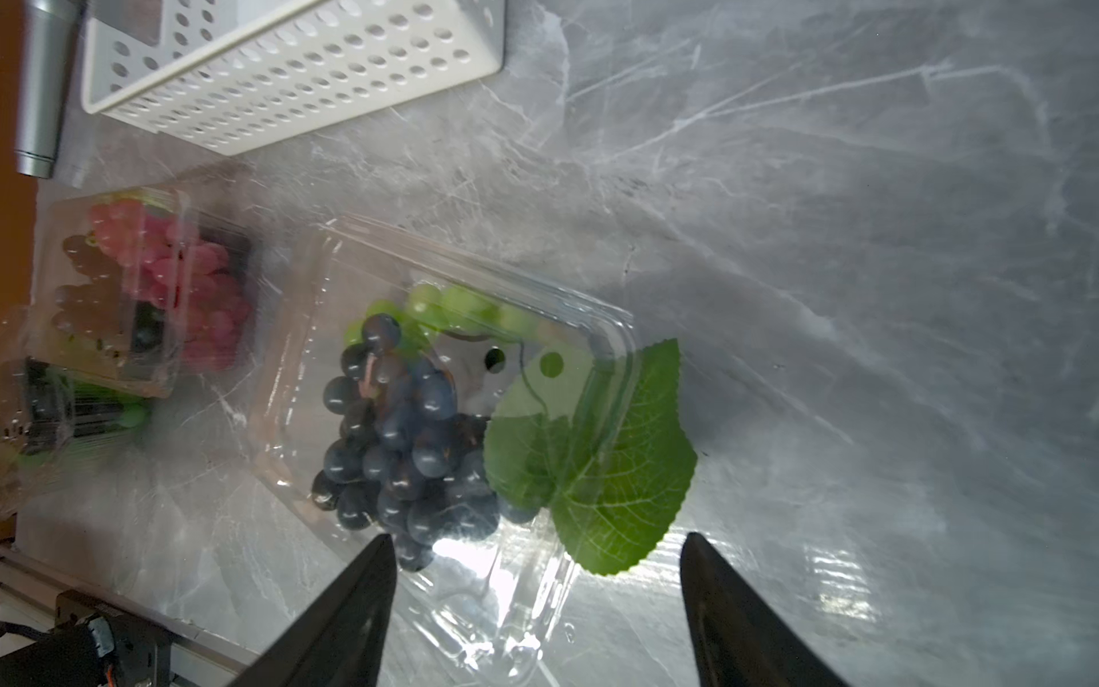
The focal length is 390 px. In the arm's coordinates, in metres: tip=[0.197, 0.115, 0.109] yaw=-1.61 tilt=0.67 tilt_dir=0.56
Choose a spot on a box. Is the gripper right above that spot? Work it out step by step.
Box: at (332, 268)
Where the gripper would land: (590, 500)
Error right in the image ≈ -0.208 m
Error up in the image ≈ 0.108 m
Image right, in the arm's axes = (cos(yaw), sin(yaw)) = (cos(-1.61), sin(-1.61)) = (-0.039, -0.999)
Image up, in the arm's axes = (-sin(yaw), cos(yaw)) = (0.999, -0.039)
Move = error right · image right + error up · image up = -0.208 · (-0.039, -0.999) + 0.108 · (0.999, -0.039) = (0.116, 0.204) m
New position = tip + move = (0.197, 0.115) + (0.116, 0.204) = (0.313, 0.319) m
Distance to move = √(0.116² + 0.204²) = 0.235 m
Lined up (within 0.02 m)? 0.235 ≥ 0.02, so no
